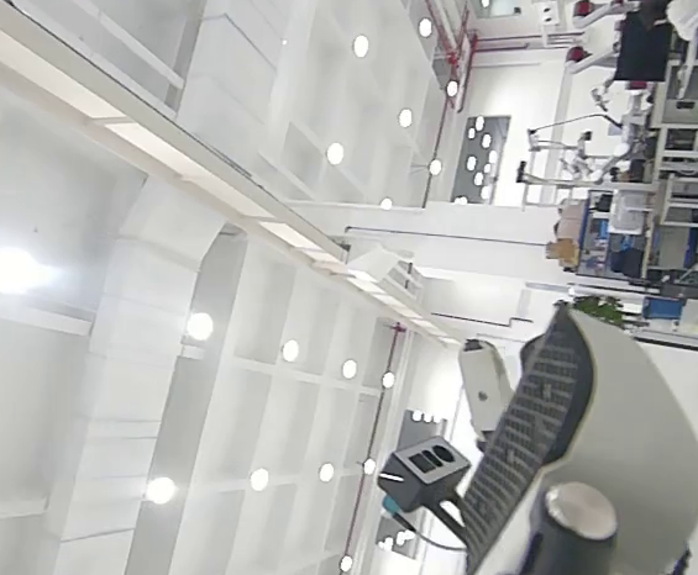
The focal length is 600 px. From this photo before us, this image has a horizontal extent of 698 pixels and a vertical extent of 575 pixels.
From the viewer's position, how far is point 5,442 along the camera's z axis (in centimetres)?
469.4

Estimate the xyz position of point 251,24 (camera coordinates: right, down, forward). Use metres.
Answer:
(-0.973, -2.743, 6.090)

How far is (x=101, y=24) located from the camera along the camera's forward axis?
500.2 centimetres

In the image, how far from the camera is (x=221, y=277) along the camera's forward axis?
20.939 feet

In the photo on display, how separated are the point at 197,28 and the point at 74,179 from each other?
81.91 inches

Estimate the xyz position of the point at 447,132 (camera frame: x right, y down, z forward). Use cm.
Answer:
(138.7, -227.7, 926.4)

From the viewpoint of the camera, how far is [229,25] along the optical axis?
5.808 m

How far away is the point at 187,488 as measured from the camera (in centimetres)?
611.1

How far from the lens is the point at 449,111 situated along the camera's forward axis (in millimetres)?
9317

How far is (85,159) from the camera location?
5088mm

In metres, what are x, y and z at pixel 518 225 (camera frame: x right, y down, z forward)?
(1.630, -0.635, 6.466)

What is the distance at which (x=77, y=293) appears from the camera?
203.74 inches

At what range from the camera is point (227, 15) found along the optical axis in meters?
5.757

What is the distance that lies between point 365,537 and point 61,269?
615.1cm
